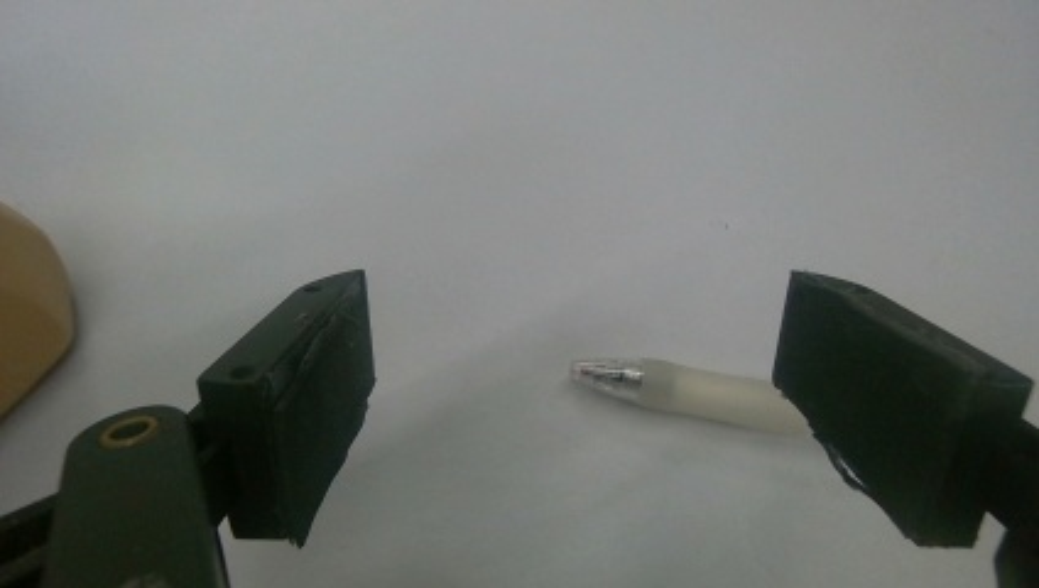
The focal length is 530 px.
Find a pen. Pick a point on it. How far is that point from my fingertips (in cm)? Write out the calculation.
Where the fingertips would meet: at (567, 303), depth ≈ 11.2 cm
Pen: at (687, 390), depth ≈ 12.2 cm
Forward = object depth - fingertip depth = 12.2 - 11.2 = 1.0 cm
Right of the fingertips ≈ 2.9 cm
Down from the fingertips ≈ 2.0 cm
Total distance = √(forward² + right² + down²) = √(1.0² + 2.9² + 2.0²) = 3.7 cm
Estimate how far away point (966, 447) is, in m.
0.063
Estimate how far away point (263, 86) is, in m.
0.166
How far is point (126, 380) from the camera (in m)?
0.121
